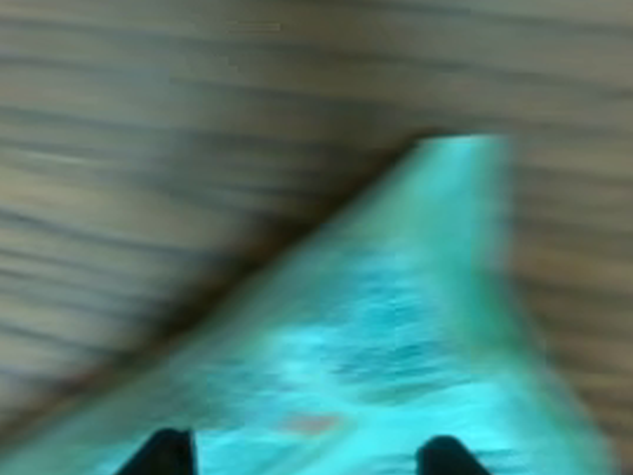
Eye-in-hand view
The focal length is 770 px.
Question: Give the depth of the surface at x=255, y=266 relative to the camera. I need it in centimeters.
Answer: 14.1 centimeters.

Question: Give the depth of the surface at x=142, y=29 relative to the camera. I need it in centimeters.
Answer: 12.6 centimeters.

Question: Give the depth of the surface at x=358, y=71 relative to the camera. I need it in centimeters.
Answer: 13.0 centimeters.

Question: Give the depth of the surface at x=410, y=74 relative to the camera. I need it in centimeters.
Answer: 13.0 centimeters.

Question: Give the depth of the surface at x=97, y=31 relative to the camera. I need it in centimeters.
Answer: 12.6 centimeters.

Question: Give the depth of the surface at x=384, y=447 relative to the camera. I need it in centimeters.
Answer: 14.1 centimeters.

